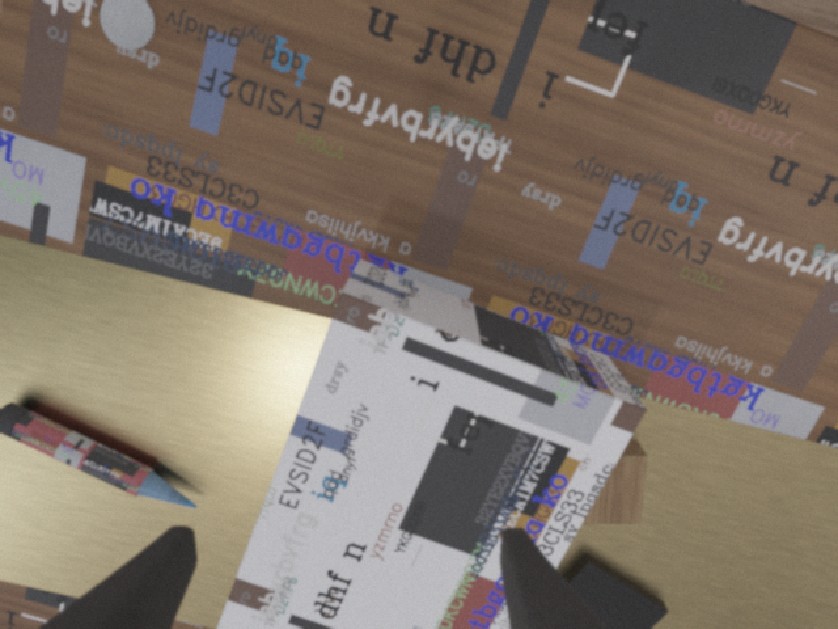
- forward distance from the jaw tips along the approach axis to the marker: 18.4 cm
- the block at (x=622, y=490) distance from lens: 33.7 cm
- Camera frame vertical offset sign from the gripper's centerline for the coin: up
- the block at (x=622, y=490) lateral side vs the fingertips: right
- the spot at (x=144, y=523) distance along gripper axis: 19.9 cm
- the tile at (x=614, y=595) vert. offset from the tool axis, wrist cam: down by 17.7 cm
